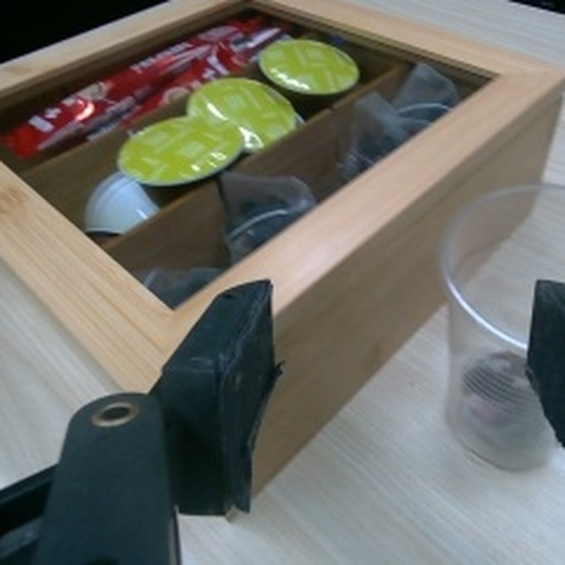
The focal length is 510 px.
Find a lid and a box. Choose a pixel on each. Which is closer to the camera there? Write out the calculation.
Lid: pixel (304, 64), depth ≈ 27.3 cm
Box: pixel (349, 264), depth ≈ 16.7 cm
Comparison: 16.7 < 27.3
Closer: box
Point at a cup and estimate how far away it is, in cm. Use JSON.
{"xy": [549, 231], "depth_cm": 18.0}
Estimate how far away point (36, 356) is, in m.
0.246
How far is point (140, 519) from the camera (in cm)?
4.9
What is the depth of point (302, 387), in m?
0.183
